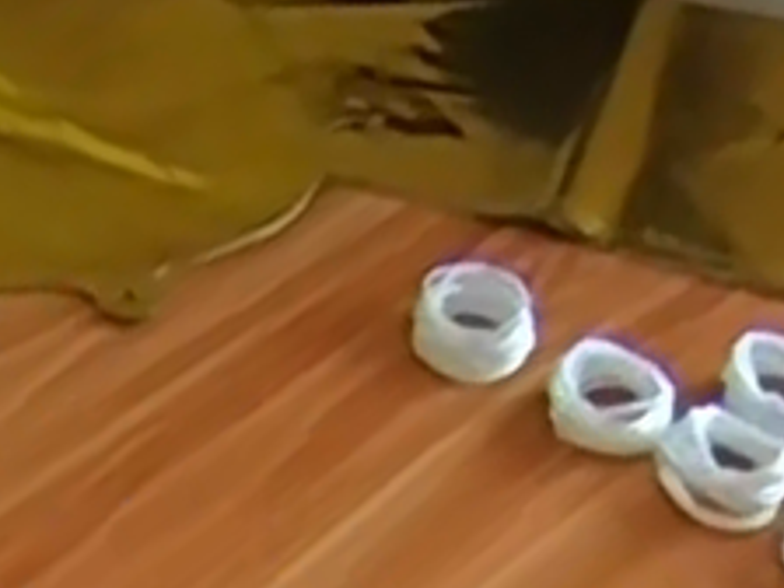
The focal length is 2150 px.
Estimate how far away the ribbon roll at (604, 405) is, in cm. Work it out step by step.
Edge pixels: (547, 397), (676, 397)
True span ≈ 3.0 cm
Span in the image = 676 − 547 = 129 px
Depth = focal length × true span / span in the image = 2150 × 3.0 / 129 = 50.0 cm
